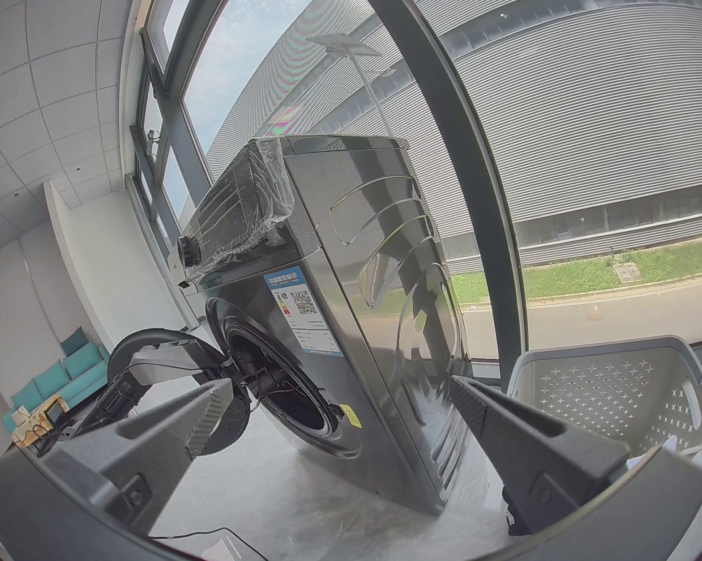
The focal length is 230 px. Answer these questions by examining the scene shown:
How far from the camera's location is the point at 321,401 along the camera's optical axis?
1.292 ft

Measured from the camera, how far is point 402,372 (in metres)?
0.34

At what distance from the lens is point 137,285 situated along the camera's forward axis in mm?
3317

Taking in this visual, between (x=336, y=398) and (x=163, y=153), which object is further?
(x=163, y=153)

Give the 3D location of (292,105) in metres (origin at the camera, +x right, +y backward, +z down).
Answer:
(-0.233, -0.767, -0.702)

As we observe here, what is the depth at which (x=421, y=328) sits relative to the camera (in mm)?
398

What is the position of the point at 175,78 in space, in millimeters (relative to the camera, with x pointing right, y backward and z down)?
(-1256, -1031, -1435)

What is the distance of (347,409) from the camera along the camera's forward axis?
0.32m

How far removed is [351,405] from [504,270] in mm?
470

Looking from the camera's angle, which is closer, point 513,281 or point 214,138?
point 513,281

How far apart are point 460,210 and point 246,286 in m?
0.62

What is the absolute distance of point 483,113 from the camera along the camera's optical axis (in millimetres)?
481

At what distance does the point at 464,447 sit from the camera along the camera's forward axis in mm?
581

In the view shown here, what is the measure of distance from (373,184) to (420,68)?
1.095 ft

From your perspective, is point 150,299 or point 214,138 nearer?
point 214,138

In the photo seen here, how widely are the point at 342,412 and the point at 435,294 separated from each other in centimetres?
28.9

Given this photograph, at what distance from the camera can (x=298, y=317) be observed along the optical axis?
10.67 inches
